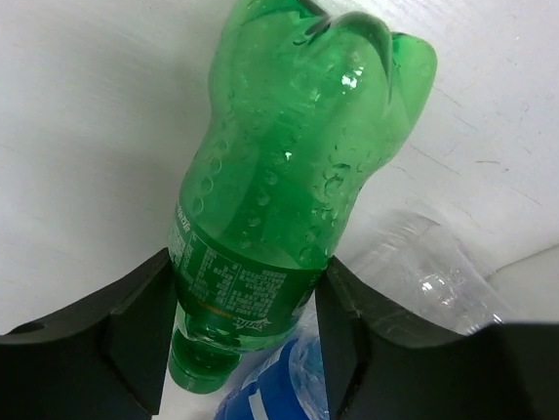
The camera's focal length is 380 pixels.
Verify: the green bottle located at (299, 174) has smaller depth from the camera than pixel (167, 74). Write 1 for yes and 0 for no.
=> 1
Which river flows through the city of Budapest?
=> The Danube
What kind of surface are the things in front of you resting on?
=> They are on a plain, whitish surface with a few faint marks.
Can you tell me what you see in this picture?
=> A green plastic bottle sits between two black gripper fingers, with clear plastic and a blue label next to it on a pale surface.
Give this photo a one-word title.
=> Bottles
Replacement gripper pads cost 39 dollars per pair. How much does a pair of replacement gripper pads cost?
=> A pair costs 39 dollars.
